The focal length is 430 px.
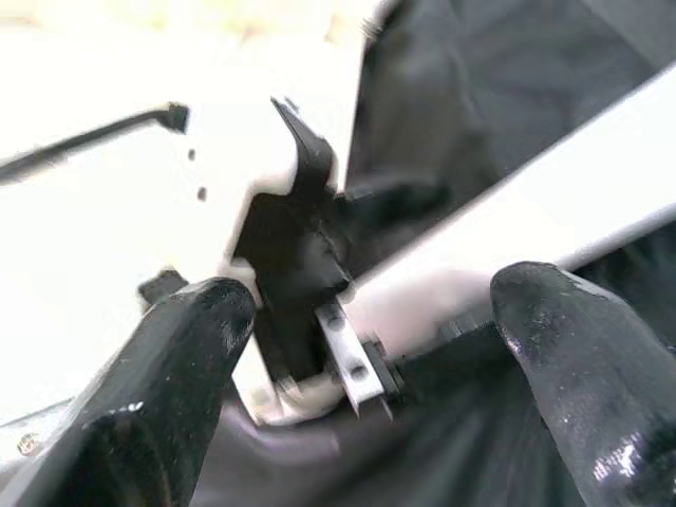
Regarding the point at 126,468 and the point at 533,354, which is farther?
the point at 533,354

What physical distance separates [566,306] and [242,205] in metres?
0.083

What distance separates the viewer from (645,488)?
0.187 feet

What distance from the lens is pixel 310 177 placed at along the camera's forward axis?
0.120 metres

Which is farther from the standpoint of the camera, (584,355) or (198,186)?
(198,186)

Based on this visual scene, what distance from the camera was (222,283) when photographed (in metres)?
0.094

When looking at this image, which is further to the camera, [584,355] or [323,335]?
[323,335]

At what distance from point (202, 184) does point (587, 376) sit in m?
0.107

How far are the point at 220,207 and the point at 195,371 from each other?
0.061 m

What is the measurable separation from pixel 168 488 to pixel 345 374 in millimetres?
95

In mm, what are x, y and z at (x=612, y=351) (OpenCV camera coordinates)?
(42, 16, 64)

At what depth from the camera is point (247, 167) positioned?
11.6cm

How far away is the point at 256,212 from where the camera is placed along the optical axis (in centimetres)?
12.1

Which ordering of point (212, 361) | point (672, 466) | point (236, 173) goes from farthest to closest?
point (236, 173)
point (212, 361)
point (672, 466)

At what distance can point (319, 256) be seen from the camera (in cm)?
15.2

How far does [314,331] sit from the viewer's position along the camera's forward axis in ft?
0.529

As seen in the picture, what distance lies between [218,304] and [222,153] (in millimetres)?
55

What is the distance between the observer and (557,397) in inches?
2.93

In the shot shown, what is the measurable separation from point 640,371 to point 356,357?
10.5cm

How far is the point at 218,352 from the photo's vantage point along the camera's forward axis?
3.09 inches

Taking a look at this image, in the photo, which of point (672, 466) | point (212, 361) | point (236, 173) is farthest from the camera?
point (236, 173)

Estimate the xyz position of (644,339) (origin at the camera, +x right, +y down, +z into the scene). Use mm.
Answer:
(47, 14, 65)

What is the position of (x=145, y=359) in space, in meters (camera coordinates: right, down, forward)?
(-0.029, 0.017, 0.064)
